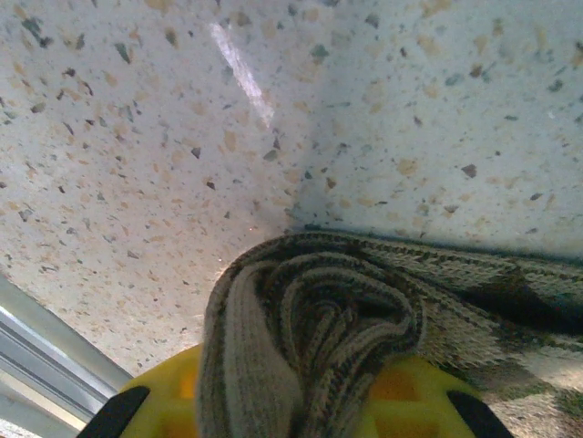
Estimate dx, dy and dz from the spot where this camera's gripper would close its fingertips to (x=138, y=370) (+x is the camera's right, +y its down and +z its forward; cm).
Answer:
(-6.8, 3.2, 6.0)

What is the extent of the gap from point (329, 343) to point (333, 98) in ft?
0.171

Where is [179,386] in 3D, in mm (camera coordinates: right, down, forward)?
(-20, 30, 64)

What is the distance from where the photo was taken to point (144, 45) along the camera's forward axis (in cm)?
6.5

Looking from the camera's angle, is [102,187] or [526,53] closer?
[526,53]

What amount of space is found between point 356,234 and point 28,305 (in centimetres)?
13.4

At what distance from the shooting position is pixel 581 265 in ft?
0.244

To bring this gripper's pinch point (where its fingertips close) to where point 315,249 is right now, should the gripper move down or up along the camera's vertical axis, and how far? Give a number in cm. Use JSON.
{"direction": "up", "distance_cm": 2.7}

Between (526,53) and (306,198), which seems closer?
(526,53)

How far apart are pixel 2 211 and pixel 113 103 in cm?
6.2

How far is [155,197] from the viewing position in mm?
88

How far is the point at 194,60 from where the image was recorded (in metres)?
0.065

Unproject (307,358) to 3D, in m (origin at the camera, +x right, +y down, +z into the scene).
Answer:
(0.003, 0.029, 0.074)

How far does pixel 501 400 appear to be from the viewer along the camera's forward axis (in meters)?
0.088

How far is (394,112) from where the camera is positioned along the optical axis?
0.063 m

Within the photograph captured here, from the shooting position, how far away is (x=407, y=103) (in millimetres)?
62

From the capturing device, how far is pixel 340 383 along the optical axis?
0.064 meters

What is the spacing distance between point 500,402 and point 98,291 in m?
0.125

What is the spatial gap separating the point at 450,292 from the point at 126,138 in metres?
0.081

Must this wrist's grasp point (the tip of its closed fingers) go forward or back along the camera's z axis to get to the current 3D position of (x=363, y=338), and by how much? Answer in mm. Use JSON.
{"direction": "back", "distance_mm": 18}

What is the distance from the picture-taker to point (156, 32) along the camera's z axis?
63 mm

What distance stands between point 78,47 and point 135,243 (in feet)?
0.169

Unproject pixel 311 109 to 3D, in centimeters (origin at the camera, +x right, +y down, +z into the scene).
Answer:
(0.4, -2.0, 6.6)

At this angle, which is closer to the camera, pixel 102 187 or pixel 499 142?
pixel 499 142

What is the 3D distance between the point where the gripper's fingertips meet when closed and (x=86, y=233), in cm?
6.8
